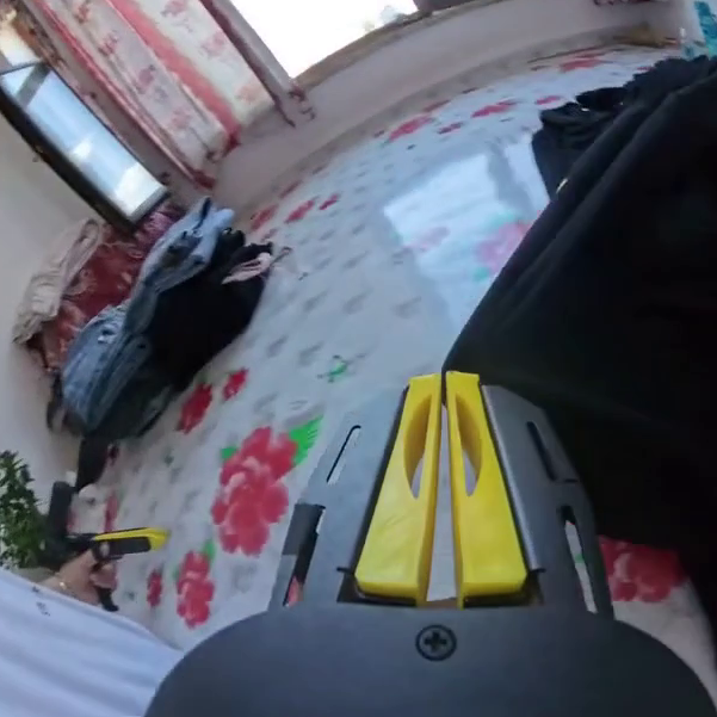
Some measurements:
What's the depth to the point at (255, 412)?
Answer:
roughly 59.6 cm
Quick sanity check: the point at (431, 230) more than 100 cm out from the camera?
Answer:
no
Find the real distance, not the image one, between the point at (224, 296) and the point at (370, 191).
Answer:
roughly 48.9 cm
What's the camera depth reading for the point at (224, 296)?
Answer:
roughly 78.8 cm
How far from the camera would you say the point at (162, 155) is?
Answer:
roughly 149.3 cm
